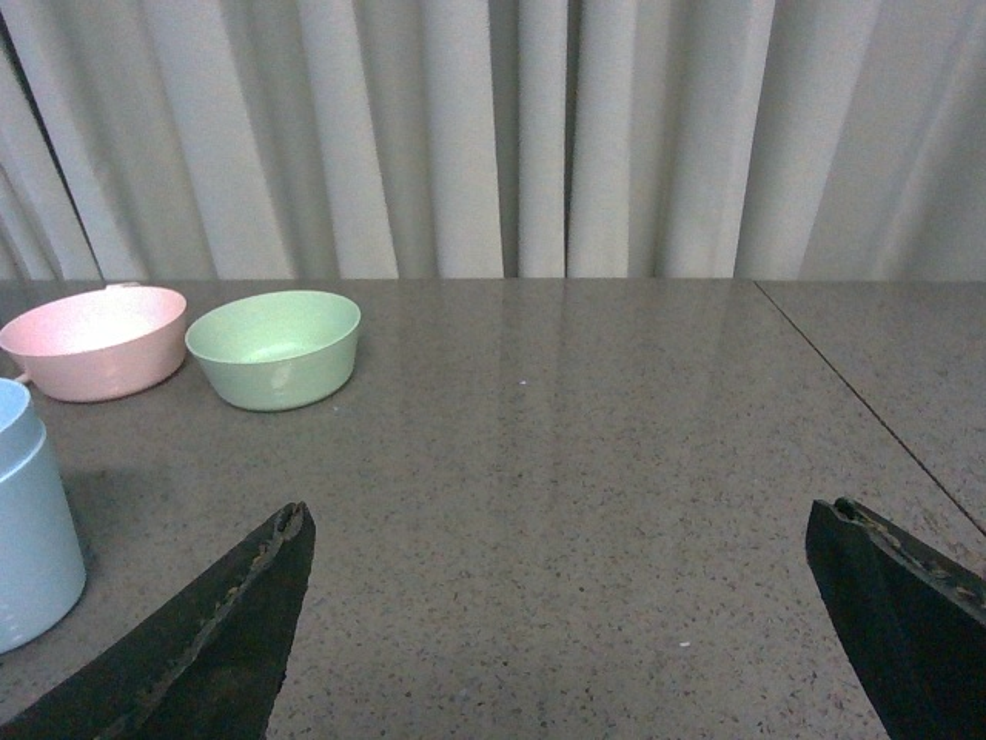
Along its own axes, the gripper should go toward the blue cups seen at column 31, row 517 by 7.7 inches left and 4.0 inches down.
Measured from the camera, the blue cups seen at column 31, row 517 are 9.7 inches away.
